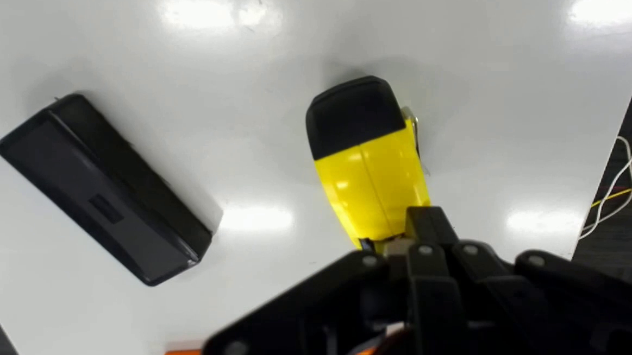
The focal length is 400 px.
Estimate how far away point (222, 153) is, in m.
0.246
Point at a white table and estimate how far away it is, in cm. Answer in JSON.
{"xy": [489, 101], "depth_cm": 23.1}
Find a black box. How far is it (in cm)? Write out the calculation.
Position in the image: (104, 189)
Endpoints: (77, 224), (140, 155)
Span in the image = sqrt((140 - 77)**2 + (224 - 155)**2) = 93 px
Physical span ~ 5.4 cm
Distance = focal length * physical span / span in the image = 400 * 5.4 / 93 = 23.2 cm
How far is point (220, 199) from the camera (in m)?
0.264
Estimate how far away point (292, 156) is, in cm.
24.8
